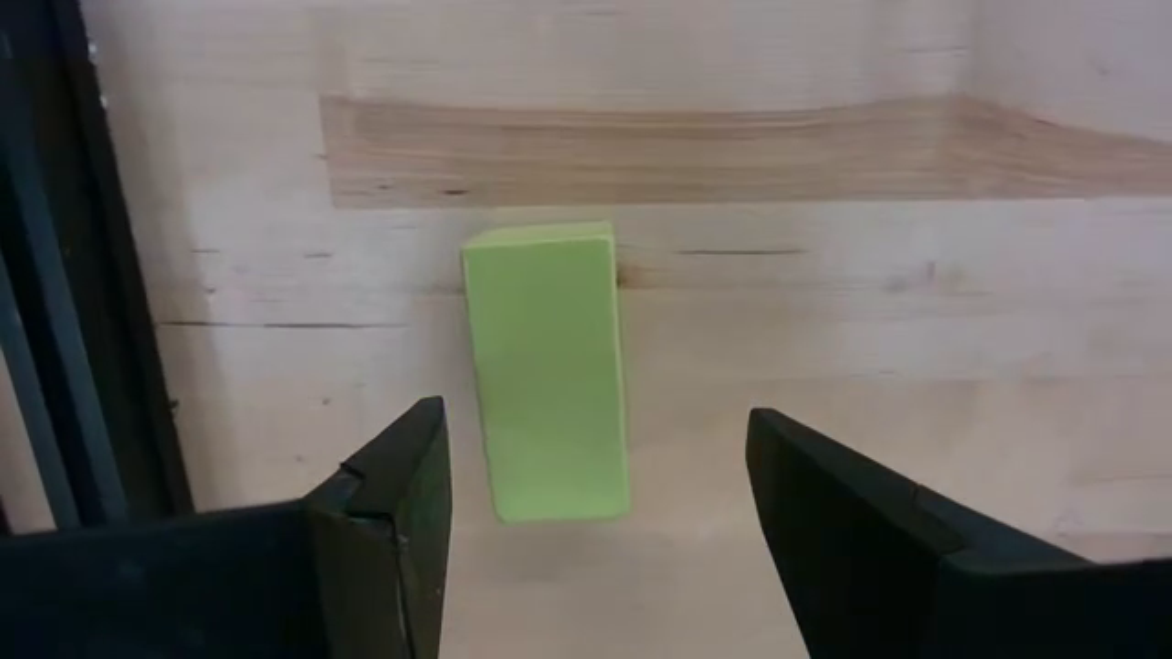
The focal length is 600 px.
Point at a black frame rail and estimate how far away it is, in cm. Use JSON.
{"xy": [75, 275], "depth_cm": 12.7}
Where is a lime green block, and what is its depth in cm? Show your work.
Location: (546, 372)
Edge pixels: (477, 378), (621, 368)
Span in pixels = sqrt((621 - 477)**2 + (378 - 368)**2) = 144 px
Physical span ~ 2.9 cm
Distance = focal length * physical span / span in pixels = 600 * 2.9 / 144 = 12.1 cm
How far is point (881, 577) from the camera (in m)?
0.066
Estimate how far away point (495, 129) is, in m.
0.131
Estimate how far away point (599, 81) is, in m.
0.127
